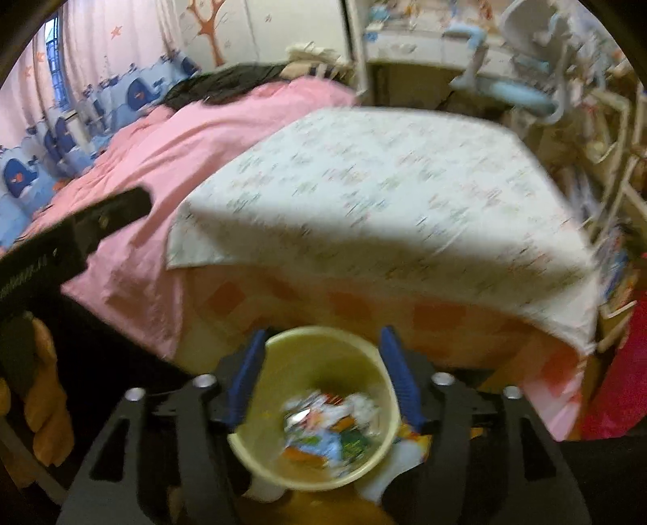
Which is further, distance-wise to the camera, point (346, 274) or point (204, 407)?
point (346, 274)

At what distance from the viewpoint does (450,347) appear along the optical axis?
0.255m

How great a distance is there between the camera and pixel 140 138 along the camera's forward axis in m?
0.747

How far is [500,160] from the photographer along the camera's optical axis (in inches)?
10.32

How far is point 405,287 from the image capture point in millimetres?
192

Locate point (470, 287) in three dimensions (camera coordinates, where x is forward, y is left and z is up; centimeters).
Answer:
(16.6, -11.3, -1.3)

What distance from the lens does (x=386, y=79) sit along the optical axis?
1.350 metres

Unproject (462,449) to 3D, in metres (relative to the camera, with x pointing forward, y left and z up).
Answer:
(0.042, -0.034, -0.044)

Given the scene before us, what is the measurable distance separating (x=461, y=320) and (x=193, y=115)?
0.783 metres

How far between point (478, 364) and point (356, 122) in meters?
0.468

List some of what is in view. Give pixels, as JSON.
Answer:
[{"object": "wrappers", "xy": [328, 428]}]

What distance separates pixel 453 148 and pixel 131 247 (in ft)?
1.516

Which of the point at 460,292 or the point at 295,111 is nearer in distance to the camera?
the point at 460,292

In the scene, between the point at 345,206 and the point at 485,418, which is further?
the point at 345,206

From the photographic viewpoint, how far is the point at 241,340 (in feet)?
1.399

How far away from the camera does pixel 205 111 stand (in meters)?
0.551

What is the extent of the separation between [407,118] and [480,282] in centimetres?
43.3

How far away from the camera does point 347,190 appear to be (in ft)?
0.777
